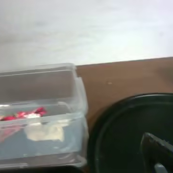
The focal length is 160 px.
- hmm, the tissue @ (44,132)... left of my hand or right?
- Left
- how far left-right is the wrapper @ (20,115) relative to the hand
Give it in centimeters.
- 10.0cm left
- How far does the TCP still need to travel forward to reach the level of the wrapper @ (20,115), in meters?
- Around 0.208m
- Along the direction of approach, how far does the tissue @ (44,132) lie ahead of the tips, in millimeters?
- Around 132mm
